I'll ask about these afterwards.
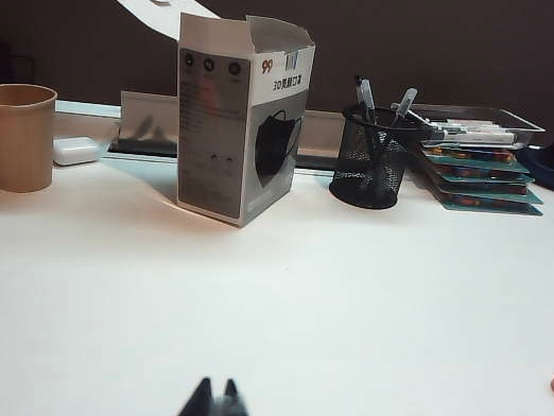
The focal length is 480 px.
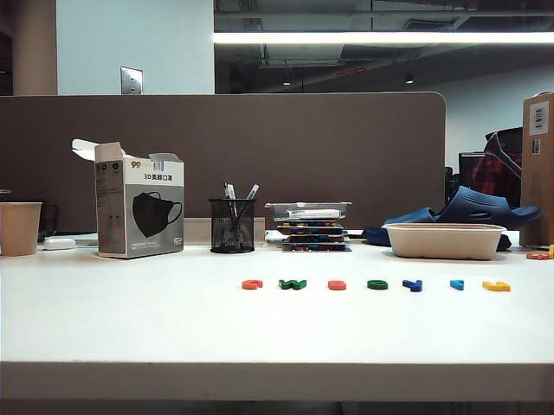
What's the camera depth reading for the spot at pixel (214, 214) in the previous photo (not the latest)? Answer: 19.2 inches or so.
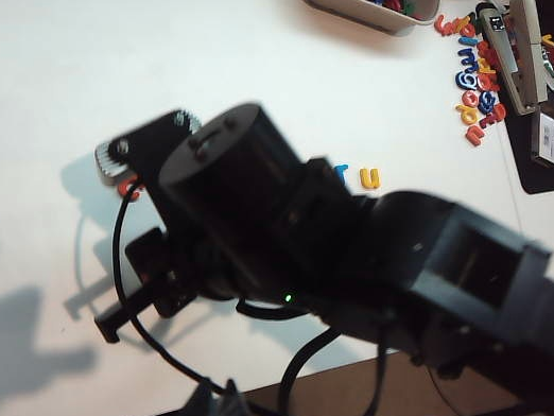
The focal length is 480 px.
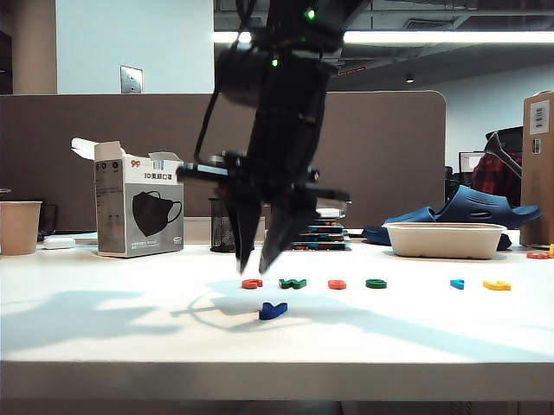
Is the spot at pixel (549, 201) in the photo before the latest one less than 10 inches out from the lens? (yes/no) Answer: No.
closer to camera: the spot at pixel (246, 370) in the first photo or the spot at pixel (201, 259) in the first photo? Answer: Pretty sure it's the spot at pixel (246, 370) in the first photo.
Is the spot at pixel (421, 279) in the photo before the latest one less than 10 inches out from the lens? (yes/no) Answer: Yes.
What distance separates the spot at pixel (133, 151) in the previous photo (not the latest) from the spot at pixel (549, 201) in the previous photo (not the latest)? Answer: Estimated: 24.1 inches.
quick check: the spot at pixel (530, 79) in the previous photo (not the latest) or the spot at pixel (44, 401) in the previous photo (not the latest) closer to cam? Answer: It looks like the spot at pixel (44, 401) in the previous photo (not the latest) is nearer.
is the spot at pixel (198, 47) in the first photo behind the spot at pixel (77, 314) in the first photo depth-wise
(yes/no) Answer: Yes.
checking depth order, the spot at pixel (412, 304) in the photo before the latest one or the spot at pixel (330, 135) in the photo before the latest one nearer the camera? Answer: That's the spot at pixel (412, 304) in the photo before the latest one.
